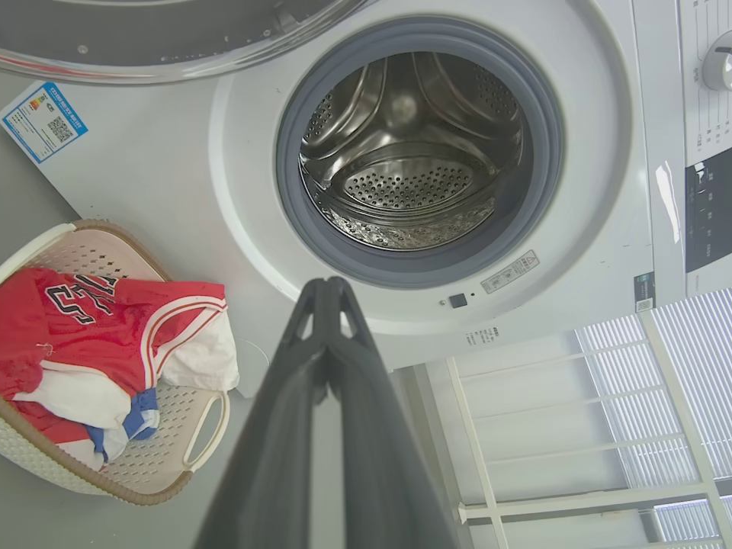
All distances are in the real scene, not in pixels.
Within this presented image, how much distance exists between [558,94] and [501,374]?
6.249ft

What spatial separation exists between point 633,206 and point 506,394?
1806 mm

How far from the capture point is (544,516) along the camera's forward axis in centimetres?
184.2

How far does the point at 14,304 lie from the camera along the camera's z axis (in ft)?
1.19

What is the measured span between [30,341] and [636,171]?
66.4 centimetres

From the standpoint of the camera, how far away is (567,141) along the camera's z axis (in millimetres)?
424

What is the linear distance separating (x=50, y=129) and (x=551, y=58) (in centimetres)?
59.8

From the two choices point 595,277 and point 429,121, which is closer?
point 595,277

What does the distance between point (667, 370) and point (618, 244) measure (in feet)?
5.47

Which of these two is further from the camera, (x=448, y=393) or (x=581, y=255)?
(x=448, y=393)

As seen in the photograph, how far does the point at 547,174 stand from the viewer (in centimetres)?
44.5

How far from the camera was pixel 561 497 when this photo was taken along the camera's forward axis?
182.3 centimetres

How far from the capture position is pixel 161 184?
0.47m

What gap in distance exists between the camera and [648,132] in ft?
1.32

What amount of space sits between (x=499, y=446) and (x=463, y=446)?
187mm

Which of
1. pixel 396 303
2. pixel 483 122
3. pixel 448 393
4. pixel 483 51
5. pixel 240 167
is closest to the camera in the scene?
pixel 483 51

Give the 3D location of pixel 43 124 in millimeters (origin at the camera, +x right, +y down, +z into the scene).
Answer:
(-414, -192, 435)

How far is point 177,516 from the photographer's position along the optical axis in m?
0.56

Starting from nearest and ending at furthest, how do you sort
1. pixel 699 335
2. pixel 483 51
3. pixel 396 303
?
pixel 483 51, pixel 396 303, pixel 699 335

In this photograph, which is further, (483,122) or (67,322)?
(483,122)

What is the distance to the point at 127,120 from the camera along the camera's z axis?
0.42 metres

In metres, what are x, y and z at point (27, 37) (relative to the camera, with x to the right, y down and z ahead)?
(-0.202, -0.142, 0.196)

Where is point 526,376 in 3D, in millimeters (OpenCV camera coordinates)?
(838, 537, 2022)
